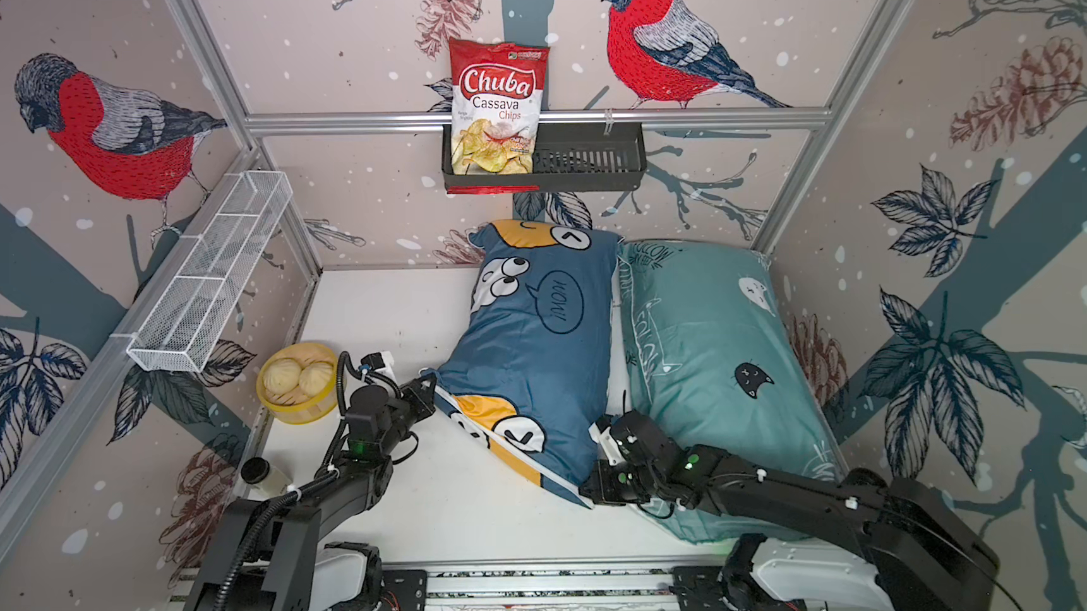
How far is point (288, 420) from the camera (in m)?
0.949
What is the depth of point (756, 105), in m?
0.953
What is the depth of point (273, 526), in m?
0.475
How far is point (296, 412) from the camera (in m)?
0.931
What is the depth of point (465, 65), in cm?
83.6
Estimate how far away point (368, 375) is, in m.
0.775
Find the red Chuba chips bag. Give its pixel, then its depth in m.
(498, 88), 0.845 m
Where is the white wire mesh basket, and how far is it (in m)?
(182, 332), 0.710 m
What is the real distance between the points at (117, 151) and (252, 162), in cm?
29.3
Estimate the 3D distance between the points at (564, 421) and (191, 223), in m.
0.749
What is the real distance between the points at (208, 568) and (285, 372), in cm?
56.9
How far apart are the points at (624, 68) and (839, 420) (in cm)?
84.7
